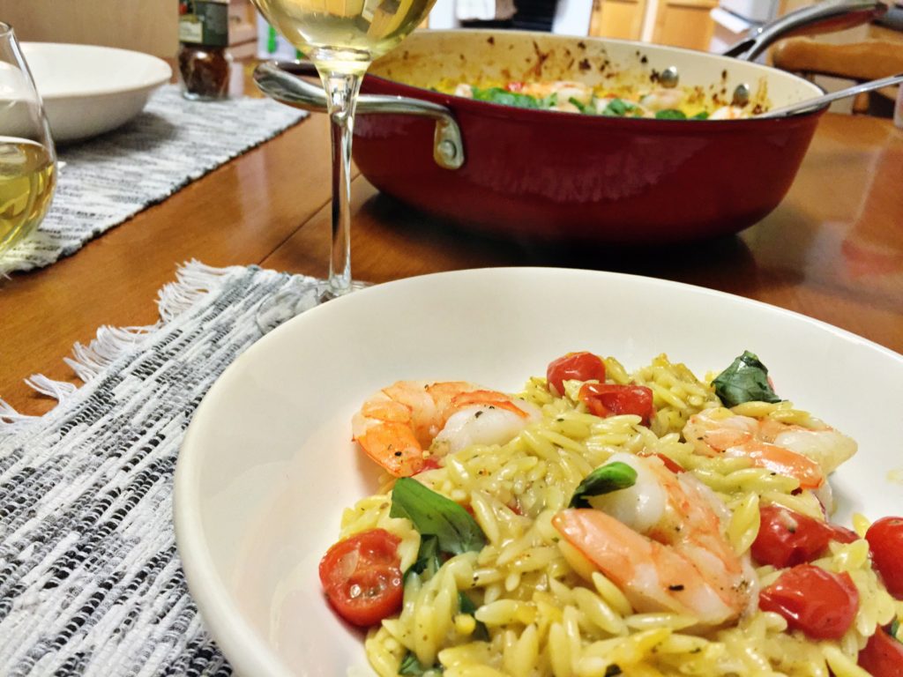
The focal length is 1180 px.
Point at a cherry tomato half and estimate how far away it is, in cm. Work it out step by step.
Position in the image: (794, 537)
Endpoints: (753, 541), (858, 536)
Size in the image = sqrt((858 - 753)^2 + (541 - 536)^2) = 105 px
Physical size: about 3.0 cm
Distance = focal length * physical size / size in the image = 1180 * 3.0 / 105 = 33.7 cm
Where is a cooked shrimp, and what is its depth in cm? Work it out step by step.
Position in the image: (663, 546)
Endpoints: (593, 498), (751, 606)
Size in the image = sqrt((751 - 593)^2 + (606 - 498)^2) = 191 px
Physical size: about 5.3 cm
Distance = focal length * physical size / size in the image = 1180 * 5.3 / 191 = 32.7 cm
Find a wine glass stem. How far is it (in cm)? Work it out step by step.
Position in the image: (341, 177)
Endpoints: (339, 294), (341, 74)
Size in the image = sqrt((341 - 339)^2 + (294 - 74)^2) = 220 px
Physical size: about 8.6 cm
Distance = focal length * physical size / size in the image = 1180 * 8.6 / 220 = 46.1 cm
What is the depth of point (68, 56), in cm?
68.3
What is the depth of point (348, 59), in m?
0.45
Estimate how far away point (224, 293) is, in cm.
47.6
